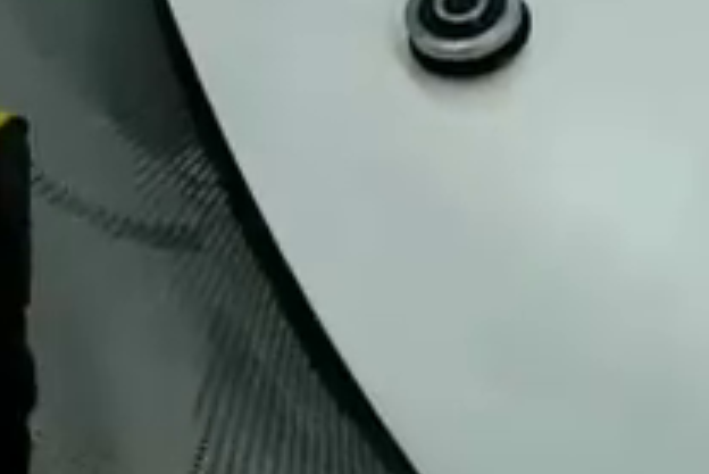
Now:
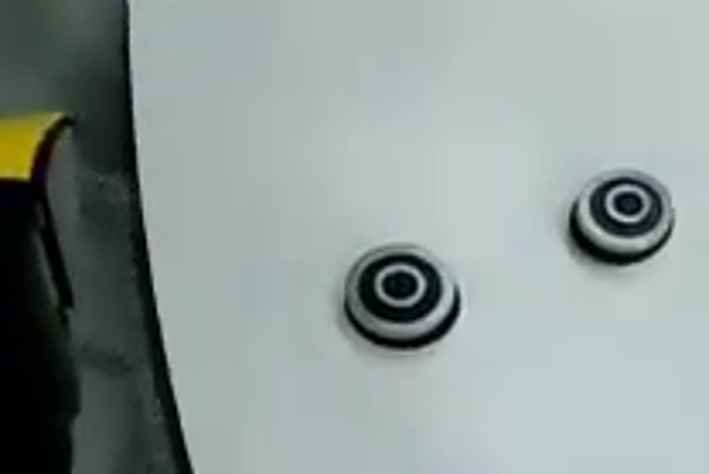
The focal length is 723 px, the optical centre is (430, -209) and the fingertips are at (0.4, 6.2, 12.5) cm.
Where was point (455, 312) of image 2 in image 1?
[525, 22]
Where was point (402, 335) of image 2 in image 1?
[472, 55]
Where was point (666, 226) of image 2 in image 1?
out of view
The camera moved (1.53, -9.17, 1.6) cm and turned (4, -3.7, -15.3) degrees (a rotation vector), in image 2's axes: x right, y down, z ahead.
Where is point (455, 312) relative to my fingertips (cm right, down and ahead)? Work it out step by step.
Match in image 1: (525, 22)
Lens distortion: too large to triangulate
Depth by eye ≈ 22.0 cm
Right of the camera ≈ 0.9 cm
Down from the camera ≈ 19.6 cm
Offset = (right, down, depth) − fingertips = (0.9, 19.6, 22.0) − (0.4, 6.2, 12.5) = (0.5, 13.4, 9.5) cm
If I closed now, would that point be between the fingertips? no
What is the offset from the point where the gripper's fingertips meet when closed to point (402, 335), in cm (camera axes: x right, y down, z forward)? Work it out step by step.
Match in image 1: (472, 55)
Lens distortion: too large to triangulate
Depth by eye ≈ 20.7 cm
Right of the camera ≈ -1.0 cm
Down from the camera ≈ 19.7 cm
Offset = (right, down, depth) − fingertips = (-1.0, 19.7, 20.7) − (0.4, 6.2, 12.5) = (-1.4, 13.5, 8.2) cm
If I closed now, would that point be between the fingertips? no
